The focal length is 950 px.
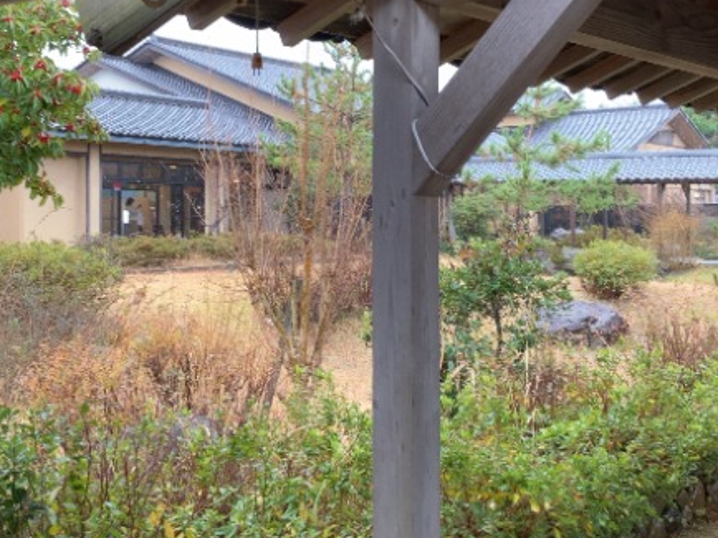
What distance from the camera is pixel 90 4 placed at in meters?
2.26

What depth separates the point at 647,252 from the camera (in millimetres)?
14052

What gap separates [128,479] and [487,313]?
3773 mm

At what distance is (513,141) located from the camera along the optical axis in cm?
1115

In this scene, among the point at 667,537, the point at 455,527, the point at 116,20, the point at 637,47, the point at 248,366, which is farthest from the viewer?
the point at 248,366

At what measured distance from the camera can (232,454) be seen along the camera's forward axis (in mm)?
3455

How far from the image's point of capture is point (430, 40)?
7.59 feet

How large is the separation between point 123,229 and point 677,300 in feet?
26.2

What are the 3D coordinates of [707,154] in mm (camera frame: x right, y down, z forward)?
(7706, -2535, 20888)

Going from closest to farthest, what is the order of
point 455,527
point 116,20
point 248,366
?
point 116,20 → point 455,527 → point 248,366

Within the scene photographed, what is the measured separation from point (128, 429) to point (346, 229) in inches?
154

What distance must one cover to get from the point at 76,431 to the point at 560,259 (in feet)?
41.4

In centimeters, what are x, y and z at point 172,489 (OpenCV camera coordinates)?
(-64, 75, 332)

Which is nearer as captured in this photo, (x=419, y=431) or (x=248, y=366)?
(x=419, y=431)

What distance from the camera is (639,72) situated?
4018 mm

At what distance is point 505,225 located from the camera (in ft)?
25.1

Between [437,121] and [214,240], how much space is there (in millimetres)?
10875

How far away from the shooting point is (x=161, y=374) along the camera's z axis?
618 centimetres

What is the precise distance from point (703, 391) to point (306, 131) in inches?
136

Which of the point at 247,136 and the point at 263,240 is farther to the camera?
the point at 247,136

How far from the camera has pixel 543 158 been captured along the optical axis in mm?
13664

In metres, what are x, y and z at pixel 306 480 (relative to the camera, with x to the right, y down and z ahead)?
(-0.19, 0.77, 3.50)

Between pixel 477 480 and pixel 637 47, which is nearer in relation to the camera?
pixel 637 47
